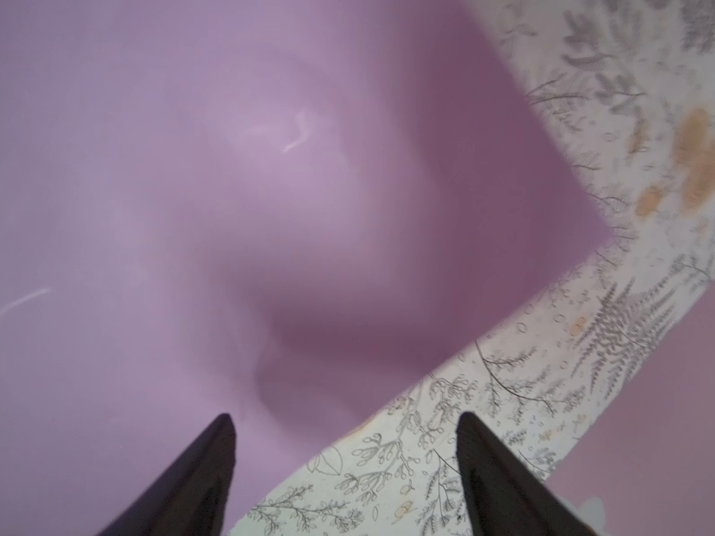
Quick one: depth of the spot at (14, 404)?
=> 0.092 m
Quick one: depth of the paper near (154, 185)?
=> 0.086 m
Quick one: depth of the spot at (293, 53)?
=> 0.088 m
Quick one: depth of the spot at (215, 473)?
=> 0.081 m
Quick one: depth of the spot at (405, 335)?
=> 0.148 m
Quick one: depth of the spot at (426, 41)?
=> 0.103 m
